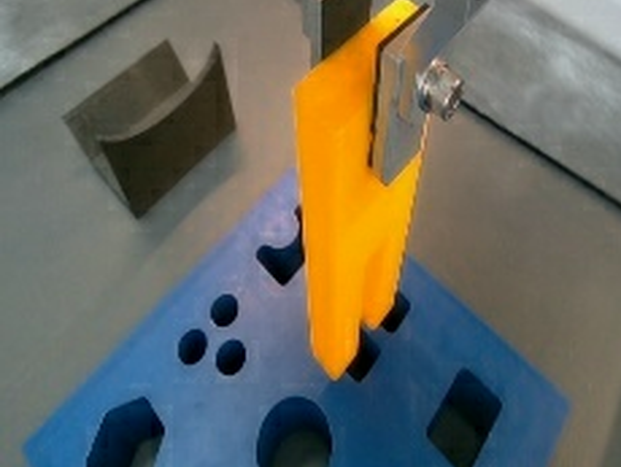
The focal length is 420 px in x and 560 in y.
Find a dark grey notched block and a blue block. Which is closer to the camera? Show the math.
Dark grey notched block: pixel (147, 128), depth ≈ 35.1 cm
Blue block: pixel (392, 441), depth ≈ 23.9 cm
Comparison: 23.9 < 35.1
Closer: blue block
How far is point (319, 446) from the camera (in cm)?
28.2
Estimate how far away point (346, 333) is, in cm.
20.2
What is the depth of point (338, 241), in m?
0.150
